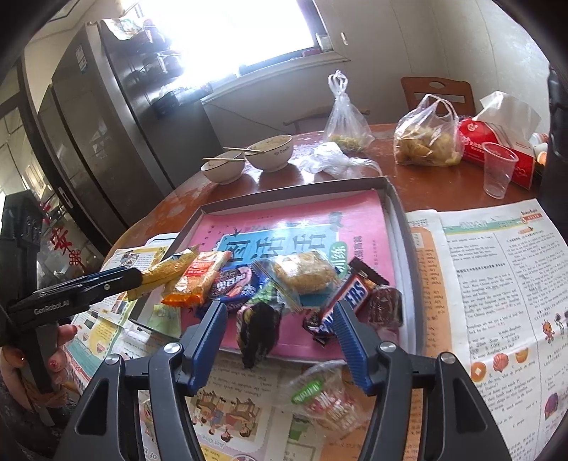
Of the point at 407,294 and the point at 305,82, the camera is closer to the point at 407,294.
The point at 322,112 is at a depth of 1035 mm.
As far as I can tell, the point at 118,181 is 830 mm from the camera.
